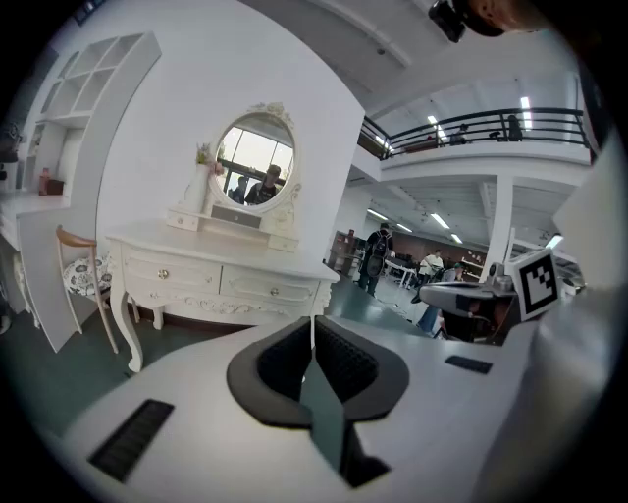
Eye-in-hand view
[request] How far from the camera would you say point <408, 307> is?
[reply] About 3106 millimeters.
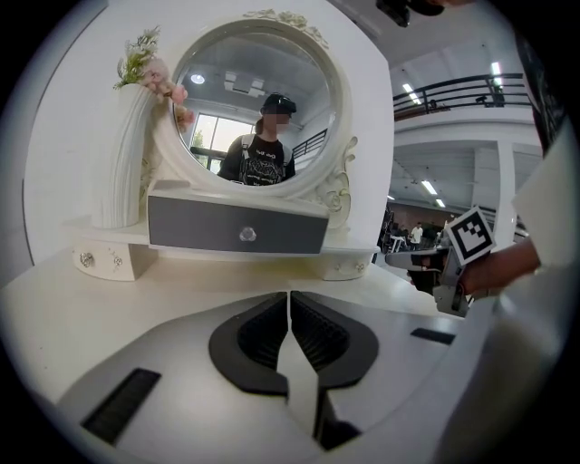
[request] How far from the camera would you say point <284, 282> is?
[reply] About 279 millimeters.
